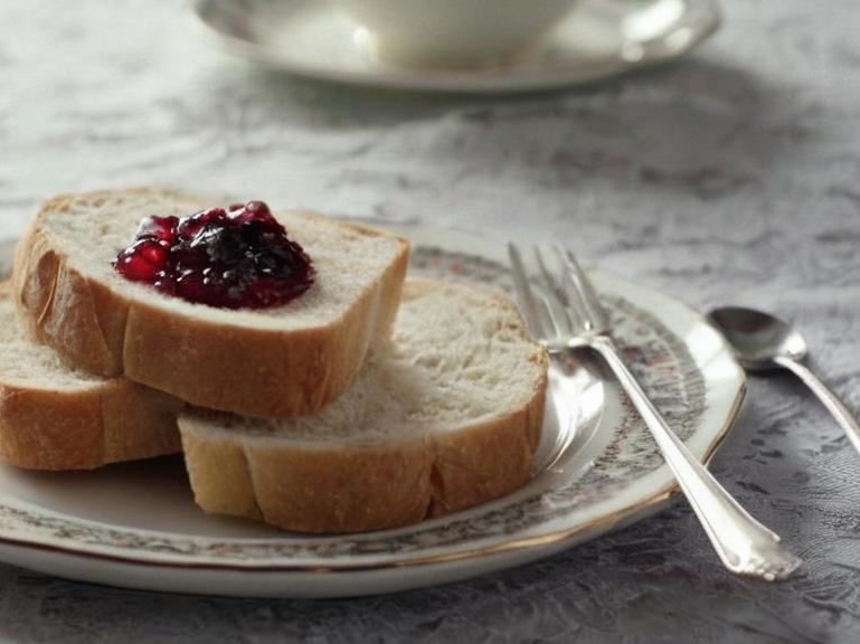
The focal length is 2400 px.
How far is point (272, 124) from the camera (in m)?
0.94
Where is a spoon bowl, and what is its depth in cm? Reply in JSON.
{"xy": [758, 337], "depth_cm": 73.1}
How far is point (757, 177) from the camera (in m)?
0.88
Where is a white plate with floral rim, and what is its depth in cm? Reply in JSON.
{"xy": [149, 510], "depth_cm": 62.6}
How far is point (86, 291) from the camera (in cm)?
65.4
